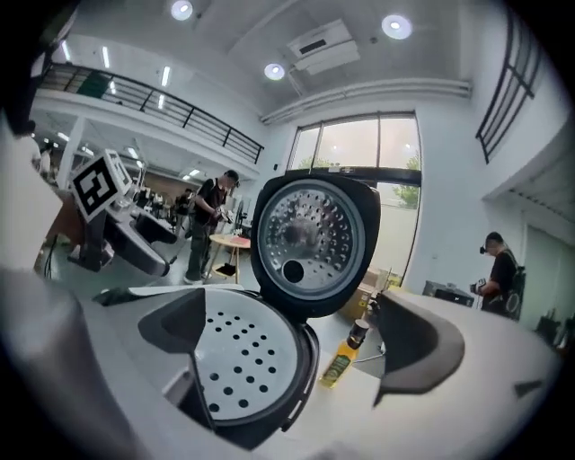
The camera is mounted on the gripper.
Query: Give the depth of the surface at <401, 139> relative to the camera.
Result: I'd estimate 2.13 m.
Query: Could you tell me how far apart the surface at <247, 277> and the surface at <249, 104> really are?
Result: Around 5.20 m.
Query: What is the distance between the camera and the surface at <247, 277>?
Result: Somewhere near 2.33 m.
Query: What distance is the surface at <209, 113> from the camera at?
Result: 2.84 m or so.
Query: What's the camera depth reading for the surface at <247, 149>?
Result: It's 4.14 m away.
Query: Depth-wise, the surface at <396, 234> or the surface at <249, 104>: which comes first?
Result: That's the surface at <396, 234>.
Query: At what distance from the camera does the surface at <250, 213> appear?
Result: The surface at <250, 213> sits about 4.33 m away.
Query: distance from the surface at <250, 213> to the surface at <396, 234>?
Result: Straight line: 3.98 m.
